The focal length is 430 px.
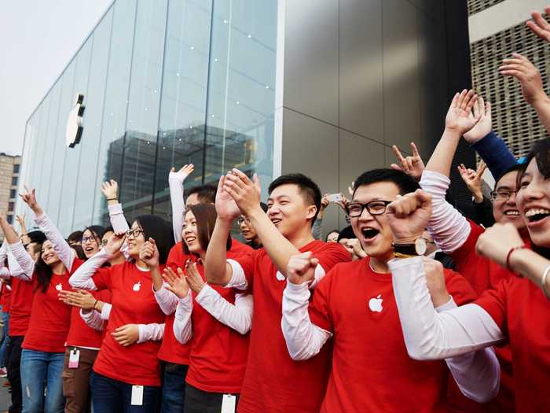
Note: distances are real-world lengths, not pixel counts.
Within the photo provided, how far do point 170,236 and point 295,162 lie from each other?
2614mm

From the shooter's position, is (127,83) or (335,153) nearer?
(335,153)

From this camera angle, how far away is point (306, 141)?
5234 mm

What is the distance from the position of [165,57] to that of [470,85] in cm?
530

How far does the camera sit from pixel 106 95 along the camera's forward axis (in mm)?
10695

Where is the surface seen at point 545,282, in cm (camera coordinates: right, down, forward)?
(52, 15, 83)

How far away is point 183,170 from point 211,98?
3.27 m

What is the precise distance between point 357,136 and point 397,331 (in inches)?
195

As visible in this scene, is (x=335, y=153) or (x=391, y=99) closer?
(x=335, y=153)

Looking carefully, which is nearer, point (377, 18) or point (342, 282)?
point (342, 282)

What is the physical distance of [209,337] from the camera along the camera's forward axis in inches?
79.7

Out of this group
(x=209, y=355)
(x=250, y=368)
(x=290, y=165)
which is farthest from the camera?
(x=290, y=165)

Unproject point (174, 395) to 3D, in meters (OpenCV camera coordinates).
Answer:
(-0.52, 0.99, 2.24)

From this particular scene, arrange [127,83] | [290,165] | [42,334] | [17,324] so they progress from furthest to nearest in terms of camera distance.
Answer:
[127,83], [290,165], [17,324], [42,334]

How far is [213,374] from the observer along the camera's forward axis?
6.28 feet

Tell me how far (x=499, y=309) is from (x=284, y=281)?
0.77 meters

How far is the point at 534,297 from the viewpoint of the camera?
3.48 ft

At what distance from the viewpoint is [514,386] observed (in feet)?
3.86

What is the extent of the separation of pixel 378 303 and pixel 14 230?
3437 mm

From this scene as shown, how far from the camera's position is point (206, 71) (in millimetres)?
6391

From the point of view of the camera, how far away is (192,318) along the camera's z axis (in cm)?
218

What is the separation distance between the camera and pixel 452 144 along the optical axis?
60.5 inches

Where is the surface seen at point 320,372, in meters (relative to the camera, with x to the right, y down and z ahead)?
(0.16, 0.59, 1.53)
